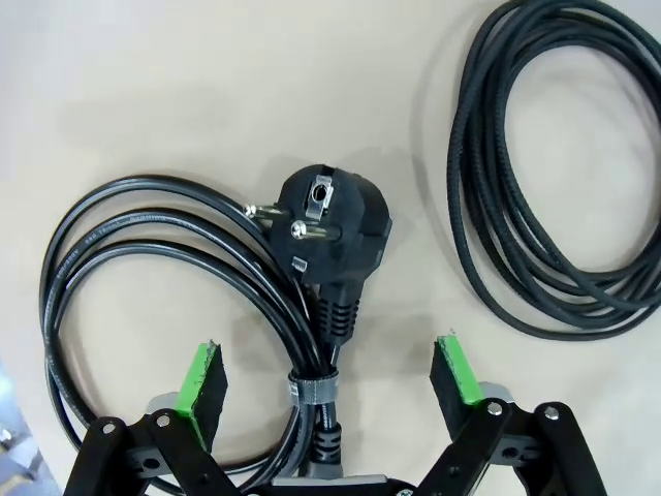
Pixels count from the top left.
[request] Do you think the spot at pixel column 66, row 161 or the spot at pixel column 146, row 431 is closer to the camera?
[reply] spot at pixel column 146, row 431
[request] Do you think the spot at pixel column 457, row 413 or the spot at pixel column 391, row 393 is closer to the camera?
[reply] spot at pixel column 457, row 413
[request] How far is the spot at pixel column 451, row 74 from me, looking through this camera in cm? Leave out the unit.
[reply] 13.3
[request] Would you say the spot at pixel column 397, row 49 sits under 9 cm away from the camera?
[reply] Nope
[request] From the camera, how far is the spot at pixel column 466, row 25 in cm? Leave out the unit.
[reply] 12.9
